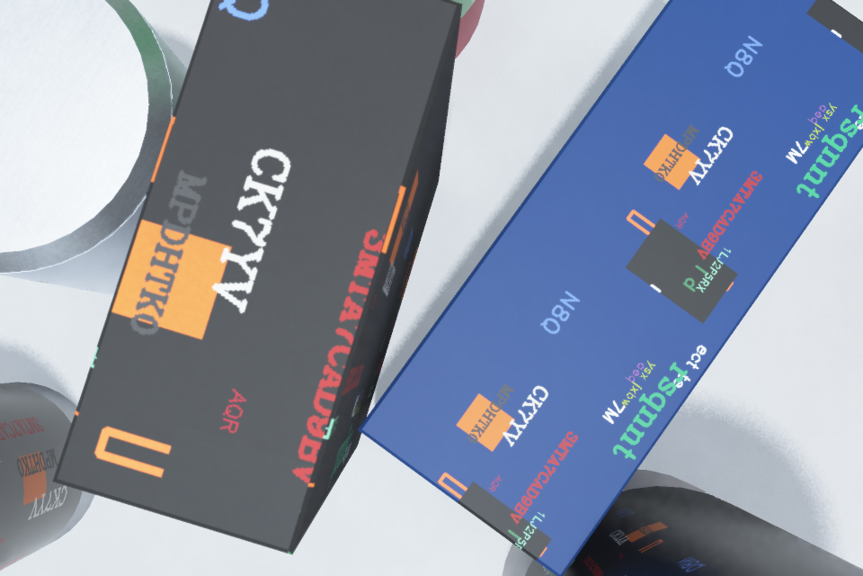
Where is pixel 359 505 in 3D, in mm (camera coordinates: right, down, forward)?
(-24, 72, 311)

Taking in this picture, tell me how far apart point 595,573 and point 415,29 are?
0.132m

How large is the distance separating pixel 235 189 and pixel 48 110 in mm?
82

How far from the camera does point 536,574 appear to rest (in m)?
0.258

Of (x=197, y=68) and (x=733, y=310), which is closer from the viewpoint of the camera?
(x=197, y=68)

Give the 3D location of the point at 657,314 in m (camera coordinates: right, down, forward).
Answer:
(0.055, 0.006, 0.226)

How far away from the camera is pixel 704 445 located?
1.029 feet

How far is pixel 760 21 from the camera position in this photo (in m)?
0.231

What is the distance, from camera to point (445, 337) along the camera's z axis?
0.225 meters

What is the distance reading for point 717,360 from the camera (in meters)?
0.316

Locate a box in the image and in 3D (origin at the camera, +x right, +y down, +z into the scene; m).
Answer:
(268, 264), at (-0.026, -0.004, 0.149)

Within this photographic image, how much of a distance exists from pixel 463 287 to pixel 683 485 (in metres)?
0.108

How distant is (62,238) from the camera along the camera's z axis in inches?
8.07

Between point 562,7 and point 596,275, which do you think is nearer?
point 596,275

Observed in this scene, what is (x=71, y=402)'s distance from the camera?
310 millimetres

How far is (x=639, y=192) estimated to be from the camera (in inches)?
8.98

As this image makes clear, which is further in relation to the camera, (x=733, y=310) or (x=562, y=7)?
(x=562, y=7)

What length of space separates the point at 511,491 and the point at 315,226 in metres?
0.101
